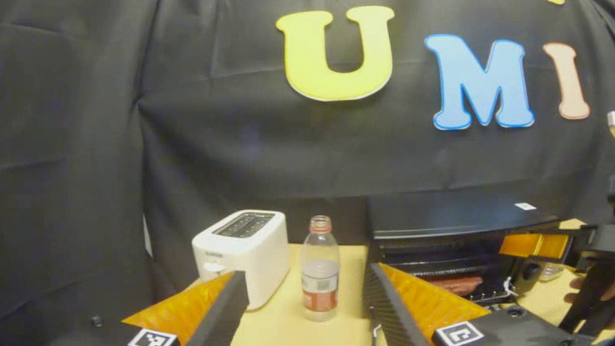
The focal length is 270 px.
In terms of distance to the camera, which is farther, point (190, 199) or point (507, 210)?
point (190, 199)

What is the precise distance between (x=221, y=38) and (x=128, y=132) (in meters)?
0.471

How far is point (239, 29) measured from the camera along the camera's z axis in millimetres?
748

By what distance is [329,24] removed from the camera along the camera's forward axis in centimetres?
70.2

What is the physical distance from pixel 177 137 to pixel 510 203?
0.931 meters

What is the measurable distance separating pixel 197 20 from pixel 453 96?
90.7 centimetres

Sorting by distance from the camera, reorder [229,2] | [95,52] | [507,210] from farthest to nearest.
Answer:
[229,2] > [95,52] > [507,210]

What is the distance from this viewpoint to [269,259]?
52.4cm

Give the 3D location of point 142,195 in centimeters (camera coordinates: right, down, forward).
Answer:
(-53.2, 9.4, 74.4)

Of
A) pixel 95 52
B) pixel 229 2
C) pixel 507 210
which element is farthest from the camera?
pixel 229 2

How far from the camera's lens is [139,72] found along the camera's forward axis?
726mm

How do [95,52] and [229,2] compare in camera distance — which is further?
[229,2]

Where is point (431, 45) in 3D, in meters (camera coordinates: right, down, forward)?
(0.374, -0.421, 0.647)

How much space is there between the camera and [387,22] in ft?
2.185

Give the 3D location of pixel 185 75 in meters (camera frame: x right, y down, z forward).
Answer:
(-0.402, -0.360, 0.759)

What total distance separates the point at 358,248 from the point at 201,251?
0.477 metres

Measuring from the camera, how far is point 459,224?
0.385 metres

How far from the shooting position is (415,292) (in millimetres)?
112

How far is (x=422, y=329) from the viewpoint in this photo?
0.258ft

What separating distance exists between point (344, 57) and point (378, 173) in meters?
0.397

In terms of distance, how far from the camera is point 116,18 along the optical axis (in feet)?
1.846

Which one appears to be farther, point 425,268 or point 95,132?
point 95,132

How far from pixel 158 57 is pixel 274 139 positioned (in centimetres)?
55.7
